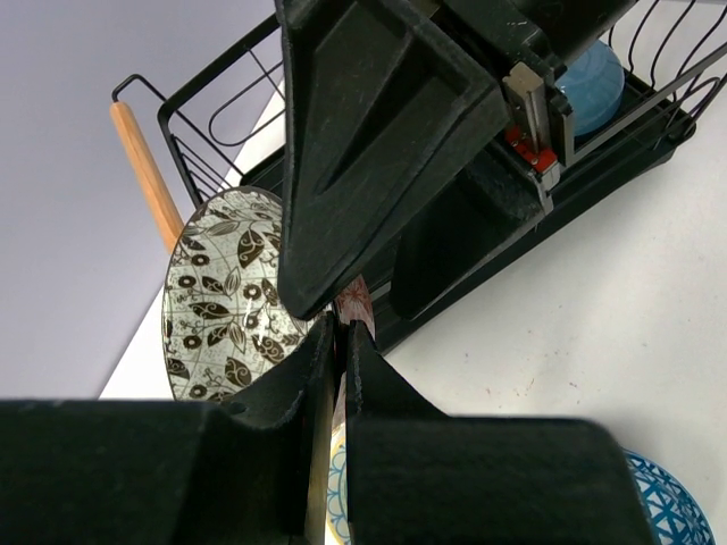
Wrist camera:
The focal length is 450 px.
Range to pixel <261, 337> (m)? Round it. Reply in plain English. The range from the camera to pixel <261, 337> is 0.20 meters.
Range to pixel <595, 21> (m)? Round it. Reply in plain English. The range from the camera to pixel <595, 21> is 0.14 meters.
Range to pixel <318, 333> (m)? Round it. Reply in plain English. The range from the camera to pixel <318, 333> is 0.13 meters.
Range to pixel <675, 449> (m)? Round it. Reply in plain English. The range from the camera to pixel <675, 449> is 0.38 meters.
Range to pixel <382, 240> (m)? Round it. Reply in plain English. The range from the camera to pixel <382, 240> is 0.11 meters.
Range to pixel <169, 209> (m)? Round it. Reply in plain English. The range from the camera to pixel <169, 209> is 0.34 meters.
